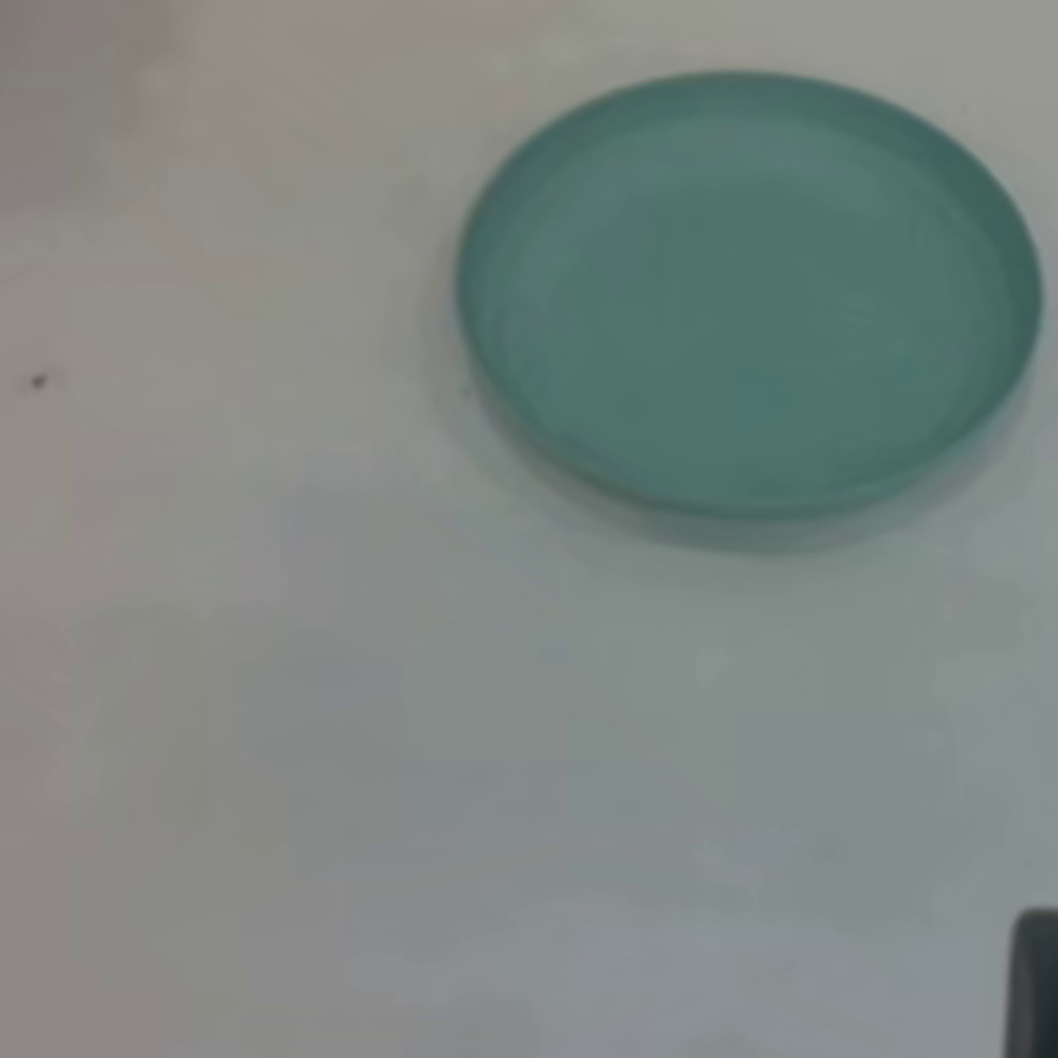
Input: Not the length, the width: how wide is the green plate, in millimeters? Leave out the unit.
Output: 200
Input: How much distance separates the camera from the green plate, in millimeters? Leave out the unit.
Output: 561
